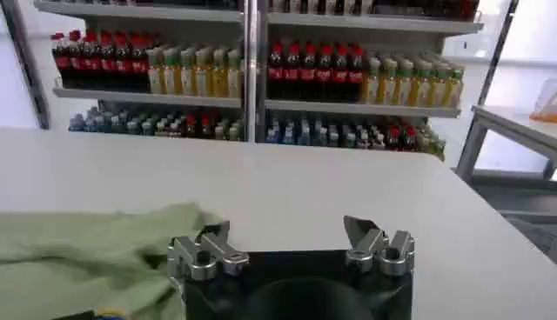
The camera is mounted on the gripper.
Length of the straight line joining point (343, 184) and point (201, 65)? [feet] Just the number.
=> 3.4
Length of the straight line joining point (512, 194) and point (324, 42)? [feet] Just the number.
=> 5.7
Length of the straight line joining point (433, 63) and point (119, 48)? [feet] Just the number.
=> 4.6
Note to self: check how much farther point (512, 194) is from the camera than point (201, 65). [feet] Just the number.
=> 2.5
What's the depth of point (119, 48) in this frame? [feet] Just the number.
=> 4.2
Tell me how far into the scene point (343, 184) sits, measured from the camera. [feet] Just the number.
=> 1.7
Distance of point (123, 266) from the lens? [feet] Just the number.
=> 1.0
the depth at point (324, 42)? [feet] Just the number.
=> 4.8
